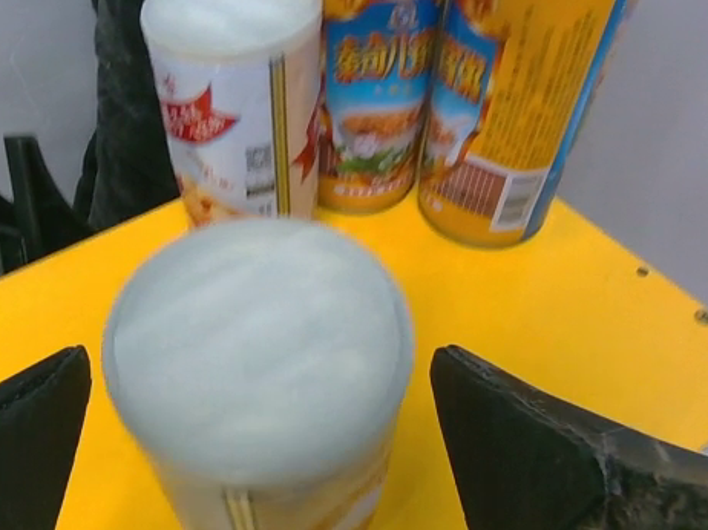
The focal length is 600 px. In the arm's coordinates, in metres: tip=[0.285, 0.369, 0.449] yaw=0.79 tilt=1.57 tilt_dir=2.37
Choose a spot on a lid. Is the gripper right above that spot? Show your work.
Lid: pixel (256, 343)
Going straight down, the gripper lands at: (261, 357)
Offset right in the picture ≈ 0.001 m
Offset up in the picture ≈ -0.012 m (as if seen from straight overhead; perspective puts the point's pixel above the landing spot)
Picture right, in the arm's axes = (cos(yaw), sin(yaw)) = (cos(0.79), sin(0.79)) = (0.704, 0.710)
Picture up, in the arm's axes = (-sin(yaw), cos(yaw)) = (-0.710, 0.704)
Move = offset right × picture right + offset up × picture up = 0.001 × (0.704, 0.710) + (-0.012) × (-0.710, 0.704) = (0.009, -0.008) m
New position = tip + move = (0.285, 0.369) + (0.009, -0.008) = (0.294, 0.361) m
Distance to move = √(0.009² + (-0.008)²) = 0.012 m
Lined up (within 0.02 m)? 0.012 < 0.02, so yes
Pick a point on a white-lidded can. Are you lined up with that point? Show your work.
White-lidded can: pixel (230, 26)
Going straight down, the gripper lands at: (261, 357)
Offset right in the picture ≈ -0.010 m
Offset up in the picture ≈ 0.117 m
Picture right, in the arm's axes = (cos(yaw), sin(yaw)) = (cos(0.79), sin(0.79)) = (0.704, 0.710)
Picture up, in the arm's axes = (-sin(yaw), cos(yaw)) = (-0.710, 0.704)
Move = offset right × picture right + offset up × picture up = -0.010 × (0.704, 0.710) + 0.117 × (-0.710, 0.704) = (-0.090, 0.075) m
New position = tip + move = (0.285, 0.369) + (-0.090, 0.075) = (0.195, 0.444) m
Distance to move = √((-0.090)² + 0.075²) = 0.117 m
Lined up (within 0.02 m)? 0.117 ≥ 0.02, so no
